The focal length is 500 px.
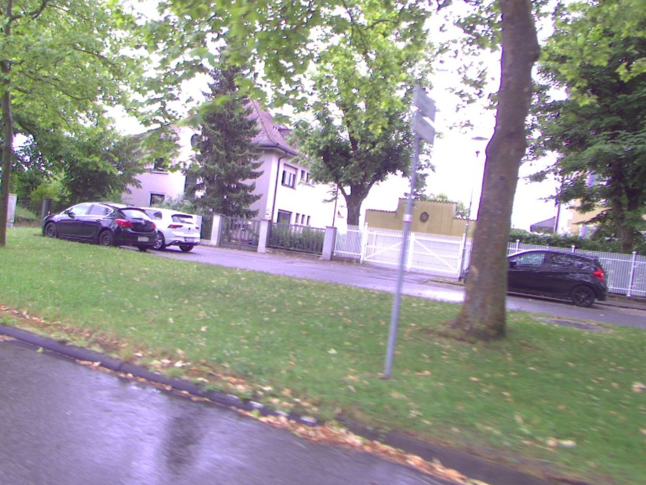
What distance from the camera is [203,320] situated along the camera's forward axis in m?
7.06

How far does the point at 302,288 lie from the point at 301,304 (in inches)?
71.0

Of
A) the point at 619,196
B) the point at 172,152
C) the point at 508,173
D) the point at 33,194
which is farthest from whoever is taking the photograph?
the point at 33,194

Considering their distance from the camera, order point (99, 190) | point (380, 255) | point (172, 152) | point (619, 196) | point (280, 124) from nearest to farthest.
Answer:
point (280, 124)
point (172, 152)
point (619, 196)
point (380, 255)
point (99, 190)

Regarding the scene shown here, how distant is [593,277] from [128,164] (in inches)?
1080

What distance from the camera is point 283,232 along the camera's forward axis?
25.1m

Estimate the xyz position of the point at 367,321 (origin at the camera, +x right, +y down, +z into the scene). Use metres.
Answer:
(0.67, 1.16, 7.78)

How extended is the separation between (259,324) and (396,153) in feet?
55.0

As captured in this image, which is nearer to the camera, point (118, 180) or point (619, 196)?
point (619, 196)

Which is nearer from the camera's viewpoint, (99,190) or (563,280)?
(563,280)

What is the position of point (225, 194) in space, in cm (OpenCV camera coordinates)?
(-564, -265, 2868)

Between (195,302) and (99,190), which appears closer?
(195,302)

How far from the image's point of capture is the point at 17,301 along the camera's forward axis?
22.9 ft

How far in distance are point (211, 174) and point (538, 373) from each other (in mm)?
23194

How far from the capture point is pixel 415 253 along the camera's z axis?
22167 millimetres

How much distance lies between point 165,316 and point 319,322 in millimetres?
2222

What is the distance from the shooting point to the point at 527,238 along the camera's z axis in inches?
826

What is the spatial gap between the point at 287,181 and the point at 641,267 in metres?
21.8

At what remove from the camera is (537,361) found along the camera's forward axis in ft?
21.3

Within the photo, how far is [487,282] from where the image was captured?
713 cm

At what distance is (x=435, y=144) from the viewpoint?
551cm

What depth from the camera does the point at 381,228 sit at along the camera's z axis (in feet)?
91.2

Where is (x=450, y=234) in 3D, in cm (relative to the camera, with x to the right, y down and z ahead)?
(648, -39, 2644)
